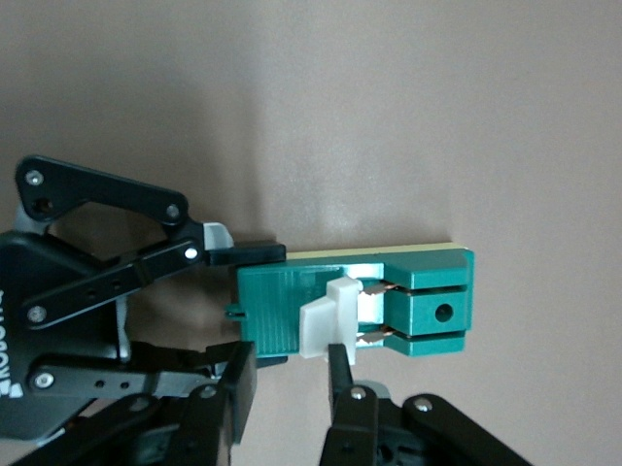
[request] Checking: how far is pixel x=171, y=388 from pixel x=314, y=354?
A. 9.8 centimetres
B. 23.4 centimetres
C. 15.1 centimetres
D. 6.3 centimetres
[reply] D.
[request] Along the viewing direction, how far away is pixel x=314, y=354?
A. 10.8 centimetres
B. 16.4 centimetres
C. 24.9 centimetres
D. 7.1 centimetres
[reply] B.
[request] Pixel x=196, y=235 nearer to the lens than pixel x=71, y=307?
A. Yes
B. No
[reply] B.
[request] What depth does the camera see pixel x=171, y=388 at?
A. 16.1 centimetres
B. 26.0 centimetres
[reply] A.
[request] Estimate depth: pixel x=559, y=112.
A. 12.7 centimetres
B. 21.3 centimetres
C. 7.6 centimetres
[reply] B.
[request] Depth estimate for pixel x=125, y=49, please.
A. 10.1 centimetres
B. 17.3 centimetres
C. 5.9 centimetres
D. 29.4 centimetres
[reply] B.
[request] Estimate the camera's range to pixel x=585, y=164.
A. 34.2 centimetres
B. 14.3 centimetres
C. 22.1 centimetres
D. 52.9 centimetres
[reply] C.
